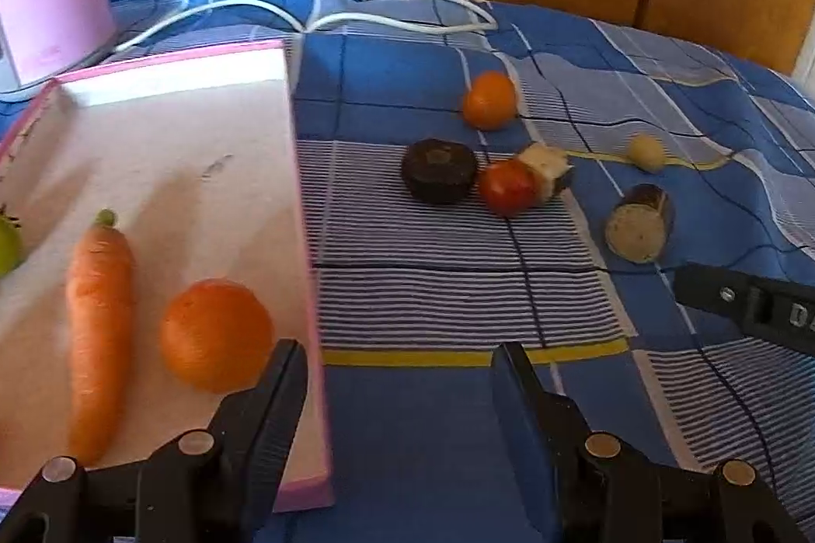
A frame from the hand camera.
(1) Can you see whether the carrot or the pink tray is farther from the camera?
Solution: the pink tray
(2) Jaw opening for the dark round fruit at (437,170)? Round it.
Solution: approximately 0.04 m
(3) Give me the range from the camera to the dark round fruit at (437,170). Round it.
Solution: approximately 0.24 m
